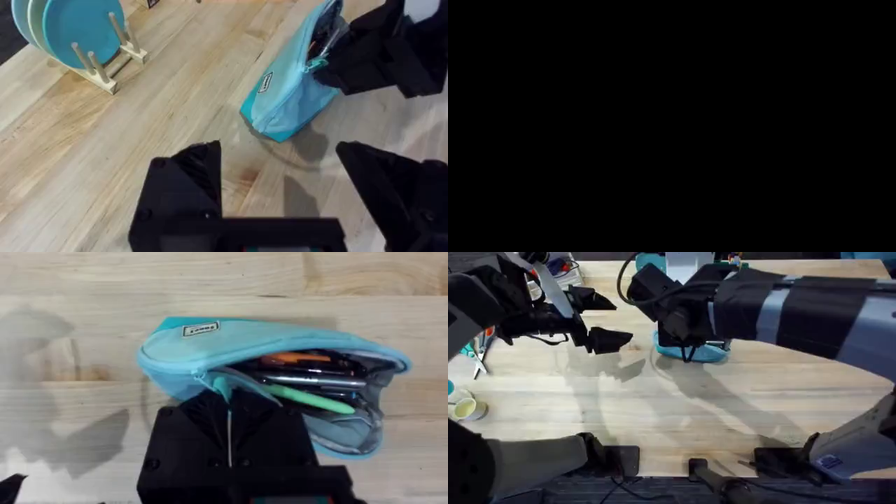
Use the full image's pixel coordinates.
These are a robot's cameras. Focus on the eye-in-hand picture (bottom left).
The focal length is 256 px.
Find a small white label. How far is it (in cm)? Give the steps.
Location: (200, 328)
Edges: (183, 331), (219, 326)
Size in the image = √((219 - 183)² + (331 - 326)²) = 36 px
Real size ≈ 3.3 cm
Depth = focal length × real size / size in the image = 256 × 3.3 / 36 = 23.5 cm
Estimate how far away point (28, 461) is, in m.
0.280
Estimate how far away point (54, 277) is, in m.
0.265
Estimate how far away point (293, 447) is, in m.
0.122
